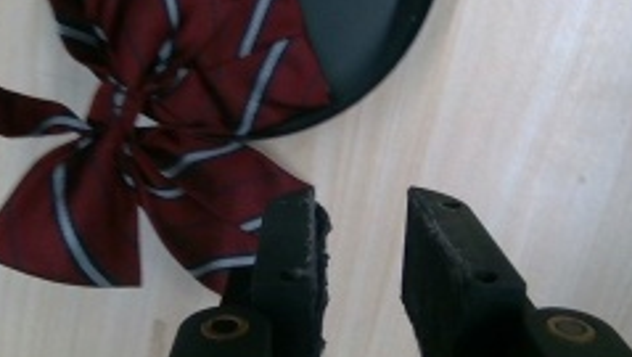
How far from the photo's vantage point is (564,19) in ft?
0.78

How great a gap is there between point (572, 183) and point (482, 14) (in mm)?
82

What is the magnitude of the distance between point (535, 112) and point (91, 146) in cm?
17.8

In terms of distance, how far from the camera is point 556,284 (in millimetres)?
257

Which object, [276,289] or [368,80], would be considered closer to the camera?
[276,289]

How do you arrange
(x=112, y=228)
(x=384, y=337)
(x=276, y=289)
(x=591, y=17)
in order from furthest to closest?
(x=384, y=337), (x=591, y=17), (x=112, y=228), (x=276, y=289)

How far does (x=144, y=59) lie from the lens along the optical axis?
0.684 ft

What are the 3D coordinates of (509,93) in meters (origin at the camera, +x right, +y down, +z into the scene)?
(0.081, -0.036, 0.244)

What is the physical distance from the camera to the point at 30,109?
6.94 inches

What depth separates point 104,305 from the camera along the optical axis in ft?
0.90

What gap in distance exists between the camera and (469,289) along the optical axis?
0.243 ft

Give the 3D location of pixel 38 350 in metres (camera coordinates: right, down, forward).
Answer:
(-0.139, 0.086, 0.282)

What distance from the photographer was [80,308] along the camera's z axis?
276 millimetres

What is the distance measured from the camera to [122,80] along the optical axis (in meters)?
0.20

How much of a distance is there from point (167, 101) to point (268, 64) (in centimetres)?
4.4

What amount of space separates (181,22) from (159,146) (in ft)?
0.16

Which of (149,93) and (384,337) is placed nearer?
(149,93)
